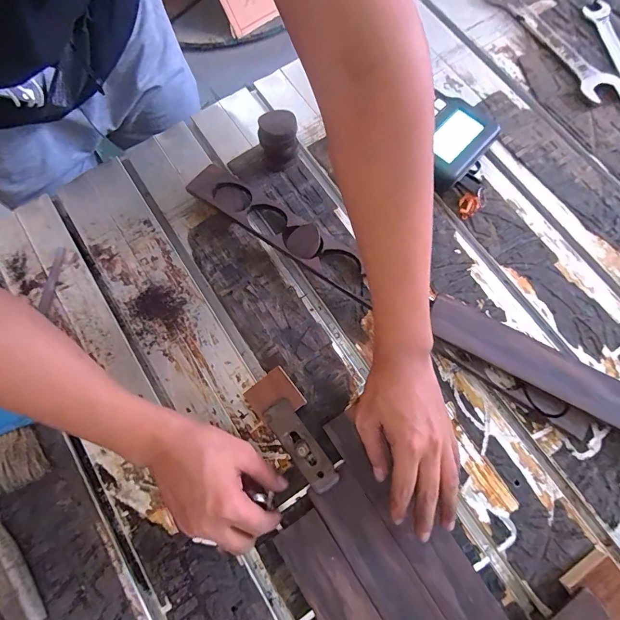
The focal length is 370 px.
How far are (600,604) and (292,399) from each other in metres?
0.333

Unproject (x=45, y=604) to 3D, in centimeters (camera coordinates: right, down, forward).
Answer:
(-25.1, 27.9, 35.3)

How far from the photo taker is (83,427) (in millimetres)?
313

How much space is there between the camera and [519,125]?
49.8 cm

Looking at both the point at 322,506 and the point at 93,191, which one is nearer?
the point at 322,506

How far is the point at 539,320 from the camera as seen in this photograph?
0.429 m

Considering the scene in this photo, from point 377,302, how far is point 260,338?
5.98 inches

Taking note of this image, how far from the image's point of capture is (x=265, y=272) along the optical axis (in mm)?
445

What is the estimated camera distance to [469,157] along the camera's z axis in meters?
0.467

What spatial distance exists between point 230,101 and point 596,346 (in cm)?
55.2

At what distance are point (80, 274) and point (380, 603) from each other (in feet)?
1.568

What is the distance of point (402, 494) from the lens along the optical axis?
32.0 cm

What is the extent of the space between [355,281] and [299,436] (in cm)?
18.4

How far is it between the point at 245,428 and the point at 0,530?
25.0cm

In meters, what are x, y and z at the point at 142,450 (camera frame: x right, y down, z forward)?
(-0.144, 0.121, 0.320)

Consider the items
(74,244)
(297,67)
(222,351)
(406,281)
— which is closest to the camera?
(406,281)

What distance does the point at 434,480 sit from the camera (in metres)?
0.322

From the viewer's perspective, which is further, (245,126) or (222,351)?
(245,126)

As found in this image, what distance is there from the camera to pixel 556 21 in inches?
21.56

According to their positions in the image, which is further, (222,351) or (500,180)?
(500,180)

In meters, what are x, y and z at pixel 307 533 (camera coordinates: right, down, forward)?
(-0.003, 0.216, 0.361)

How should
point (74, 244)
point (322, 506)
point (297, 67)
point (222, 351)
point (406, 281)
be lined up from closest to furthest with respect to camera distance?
point (406, 281) → point (322, 506) → point (222, 351) → point (74, 244) → point (297, 67)

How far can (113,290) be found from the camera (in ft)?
1.459
